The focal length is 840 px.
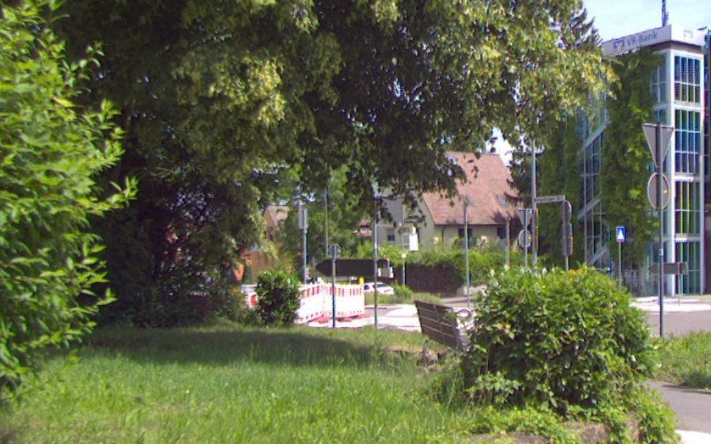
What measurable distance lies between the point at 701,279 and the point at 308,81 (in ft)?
135

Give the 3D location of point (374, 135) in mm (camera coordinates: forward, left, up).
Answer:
(9154, -227, 899)

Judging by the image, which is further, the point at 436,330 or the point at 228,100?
the point at 436,330

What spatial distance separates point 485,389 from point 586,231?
42.4 m

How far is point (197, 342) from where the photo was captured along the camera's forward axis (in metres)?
10.4

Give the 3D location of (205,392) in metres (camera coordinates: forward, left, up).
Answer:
(6.14, 1.08, -1.20)

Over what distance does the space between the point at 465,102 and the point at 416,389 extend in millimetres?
2910

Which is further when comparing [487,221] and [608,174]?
[487,221]

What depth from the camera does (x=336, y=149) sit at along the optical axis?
8510 mm

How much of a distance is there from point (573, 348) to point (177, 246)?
40.4 feet

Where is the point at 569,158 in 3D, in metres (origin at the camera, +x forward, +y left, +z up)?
(48.22, -12.46, 3.50)

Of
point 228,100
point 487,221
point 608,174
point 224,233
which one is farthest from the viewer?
point 487,221

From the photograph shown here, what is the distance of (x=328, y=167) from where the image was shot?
9342 mm

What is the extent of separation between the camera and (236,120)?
23.9ft

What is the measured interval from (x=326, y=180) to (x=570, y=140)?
40190 mm

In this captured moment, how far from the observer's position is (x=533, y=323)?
6162mm

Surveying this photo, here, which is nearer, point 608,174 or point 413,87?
point 413,87

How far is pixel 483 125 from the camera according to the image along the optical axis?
332 inches

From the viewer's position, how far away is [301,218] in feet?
81.9

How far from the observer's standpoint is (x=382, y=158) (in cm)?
949

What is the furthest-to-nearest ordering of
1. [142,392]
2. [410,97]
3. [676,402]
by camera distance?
1. [410,97]
2. [676,402]
3. [142,392]

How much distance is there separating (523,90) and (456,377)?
331 cm

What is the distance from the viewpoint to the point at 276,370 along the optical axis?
25.4 ft
